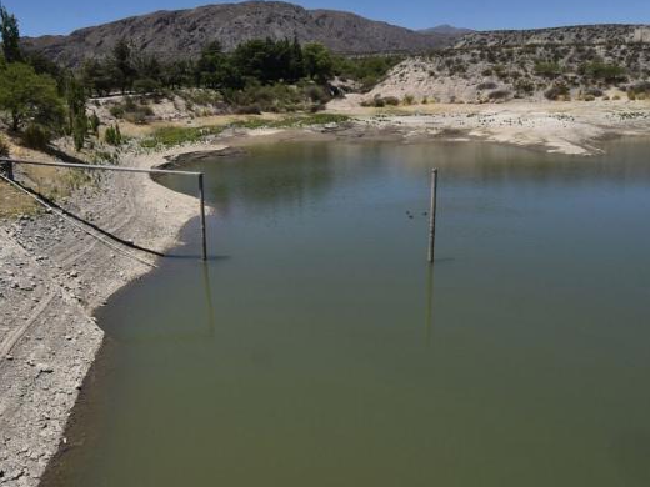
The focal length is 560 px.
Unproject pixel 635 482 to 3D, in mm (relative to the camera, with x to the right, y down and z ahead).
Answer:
(4772, 3741, 9780)

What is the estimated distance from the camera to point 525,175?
35383mm

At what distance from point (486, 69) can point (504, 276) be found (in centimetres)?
6517

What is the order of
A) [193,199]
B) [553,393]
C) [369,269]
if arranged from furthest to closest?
[193,199] → [369,269] → [553,393]

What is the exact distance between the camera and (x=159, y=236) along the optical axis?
21.1 meters

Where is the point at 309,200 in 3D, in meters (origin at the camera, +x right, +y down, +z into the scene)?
(-0.93, -2.25, 29.33)

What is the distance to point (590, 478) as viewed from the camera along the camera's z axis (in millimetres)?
9765

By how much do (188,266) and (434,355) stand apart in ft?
29.8

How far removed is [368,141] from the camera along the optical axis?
51410mm

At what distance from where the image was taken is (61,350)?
38.7 ft

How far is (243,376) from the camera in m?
12.4

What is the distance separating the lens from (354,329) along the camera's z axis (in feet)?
48.5

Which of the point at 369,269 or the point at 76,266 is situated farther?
the point at 369,269

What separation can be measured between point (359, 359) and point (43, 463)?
7070 millimetres

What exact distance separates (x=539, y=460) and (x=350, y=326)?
5.78 metres

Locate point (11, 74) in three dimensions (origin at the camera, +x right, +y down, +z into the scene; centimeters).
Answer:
(-1602, -870, 2671)

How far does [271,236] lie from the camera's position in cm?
2291

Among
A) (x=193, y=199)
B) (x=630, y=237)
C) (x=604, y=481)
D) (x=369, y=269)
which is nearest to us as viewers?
(x=604, y=481)

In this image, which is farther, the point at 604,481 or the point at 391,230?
the point at 391,230

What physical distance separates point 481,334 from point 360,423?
5.15m

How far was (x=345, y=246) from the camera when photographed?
849 inches

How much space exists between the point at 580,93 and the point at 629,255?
188 ft

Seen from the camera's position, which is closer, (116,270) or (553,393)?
(553,393)
